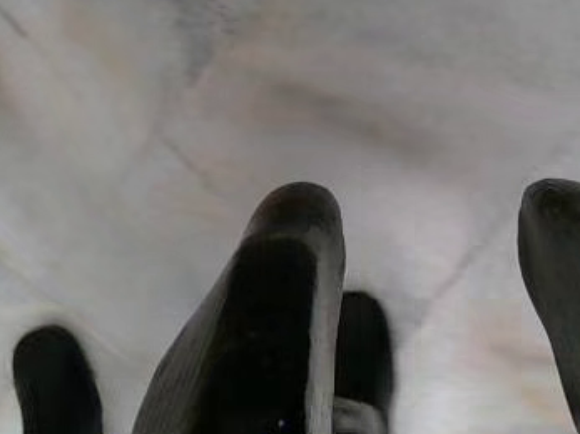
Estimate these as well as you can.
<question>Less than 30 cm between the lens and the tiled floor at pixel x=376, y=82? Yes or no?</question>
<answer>No.</answer>
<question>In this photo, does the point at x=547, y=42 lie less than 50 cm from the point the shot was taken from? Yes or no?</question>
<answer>No.</answer>
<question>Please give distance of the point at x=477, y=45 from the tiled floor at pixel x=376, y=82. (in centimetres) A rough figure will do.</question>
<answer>11 cm.</answer>
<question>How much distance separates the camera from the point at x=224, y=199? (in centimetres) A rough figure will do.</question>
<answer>68 cm.</answer>
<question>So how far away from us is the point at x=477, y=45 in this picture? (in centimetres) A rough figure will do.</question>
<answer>65 cm.</answer>
